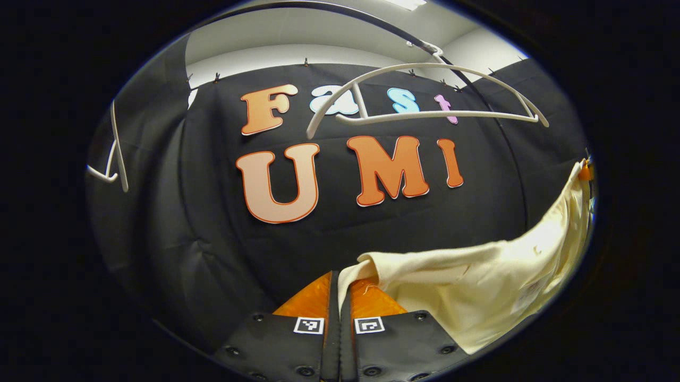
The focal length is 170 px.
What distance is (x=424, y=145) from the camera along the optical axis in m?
0.533

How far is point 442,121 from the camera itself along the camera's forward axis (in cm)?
54.9

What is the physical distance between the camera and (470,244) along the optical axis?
1.866 ft

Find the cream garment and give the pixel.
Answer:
(494, 287)

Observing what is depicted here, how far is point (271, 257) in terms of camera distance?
1.512ft

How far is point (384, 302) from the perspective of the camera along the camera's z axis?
8.2cm

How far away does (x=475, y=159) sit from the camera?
0.567 meters

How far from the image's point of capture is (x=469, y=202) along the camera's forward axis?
0.566 meters

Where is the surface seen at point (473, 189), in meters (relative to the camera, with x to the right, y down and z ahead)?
(0.579, -0.019, 0.568)

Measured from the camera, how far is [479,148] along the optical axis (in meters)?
0.568
